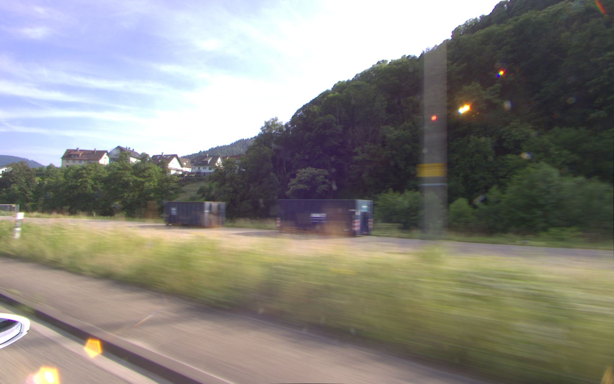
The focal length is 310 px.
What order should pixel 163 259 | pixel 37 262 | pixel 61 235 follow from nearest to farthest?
pixel 163 259, pixel 37 262, pixel 61 235

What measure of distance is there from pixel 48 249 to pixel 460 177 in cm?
6524

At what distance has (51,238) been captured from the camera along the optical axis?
767cm

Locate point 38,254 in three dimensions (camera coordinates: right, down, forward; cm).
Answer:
(-655, 133, 764)

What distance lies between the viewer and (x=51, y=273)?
6.33 meters

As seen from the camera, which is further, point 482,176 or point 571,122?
point 571,122

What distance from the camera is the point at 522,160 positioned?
5496 centimetres

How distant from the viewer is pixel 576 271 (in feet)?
35.0

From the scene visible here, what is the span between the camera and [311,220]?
23.7m

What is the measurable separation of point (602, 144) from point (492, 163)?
1608cm

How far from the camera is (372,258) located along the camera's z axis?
12.5 metres

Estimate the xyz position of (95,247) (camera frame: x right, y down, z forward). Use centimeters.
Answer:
(-478, 108, 709)

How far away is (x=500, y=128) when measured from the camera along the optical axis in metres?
68.9

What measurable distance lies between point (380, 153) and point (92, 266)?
7078 centimetres

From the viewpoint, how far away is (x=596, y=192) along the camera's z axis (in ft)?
75.8

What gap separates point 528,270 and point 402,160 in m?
66.1

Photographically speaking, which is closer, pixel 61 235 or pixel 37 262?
pixel 37 262

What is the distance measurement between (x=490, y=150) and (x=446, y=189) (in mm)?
11038

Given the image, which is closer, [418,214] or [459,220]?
[459,220]

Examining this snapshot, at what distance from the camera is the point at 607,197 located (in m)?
23.5

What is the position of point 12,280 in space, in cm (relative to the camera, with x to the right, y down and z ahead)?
(-541, 145, 576)

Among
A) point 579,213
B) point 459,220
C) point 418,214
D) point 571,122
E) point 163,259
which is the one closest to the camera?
point 163,259

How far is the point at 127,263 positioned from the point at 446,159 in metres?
77.7
